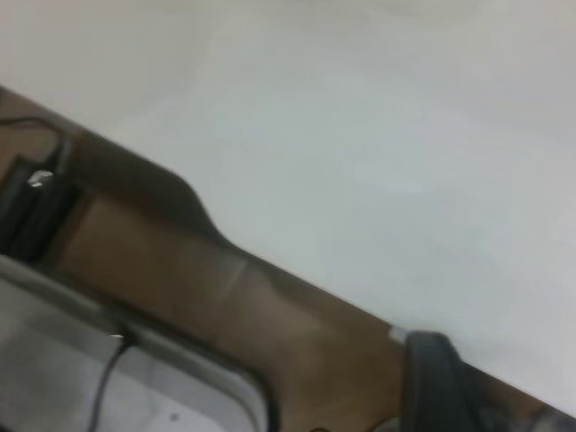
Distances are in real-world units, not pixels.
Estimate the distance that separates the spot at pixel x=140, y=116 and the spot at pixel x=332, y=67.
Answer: Between the spot at pixel x=140, y=116 and the spot at pixel x=332, y=67, the distance is 13 centimetres.
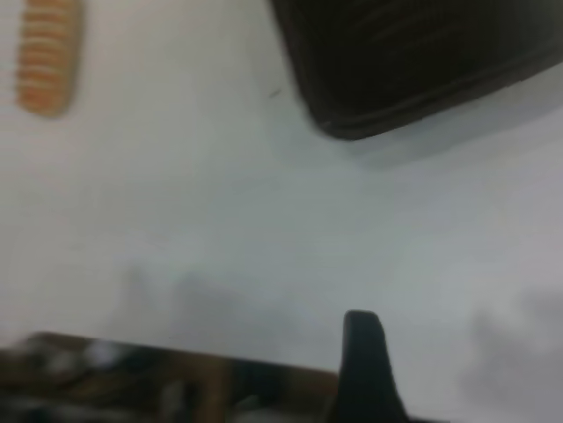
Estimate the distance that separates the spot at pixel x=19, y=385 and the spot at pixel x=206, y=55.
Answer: Between the spot at pixel x=19, y=385 and the spot at pixel x=206, y=55, the distance is 38 centimetres.
